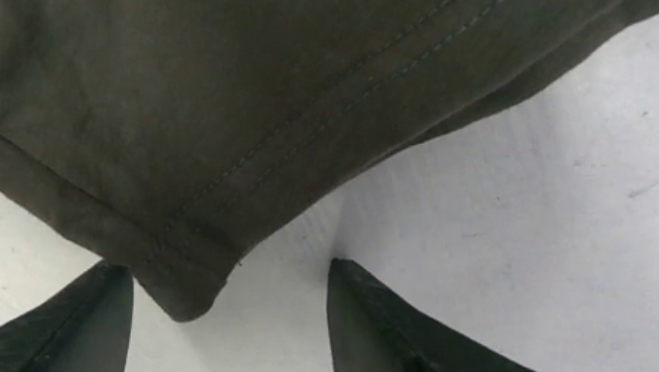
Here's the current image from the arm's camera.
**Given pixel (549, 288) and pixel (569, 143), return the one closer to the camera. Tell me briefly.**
Should be pixel (569, 143).

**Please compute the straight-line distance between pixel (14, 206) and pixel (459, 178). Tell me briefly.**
I get 9.9 cm.

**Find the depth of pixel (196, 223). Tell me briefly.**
Close to 13.5 cm.

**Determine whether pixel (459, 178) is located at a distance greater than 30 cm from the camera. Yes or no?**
No

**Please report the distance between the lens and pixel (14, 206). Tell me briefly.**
14.1 cm or so.

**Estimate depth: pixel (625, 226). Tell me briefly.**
Looks like 14.3 cm.

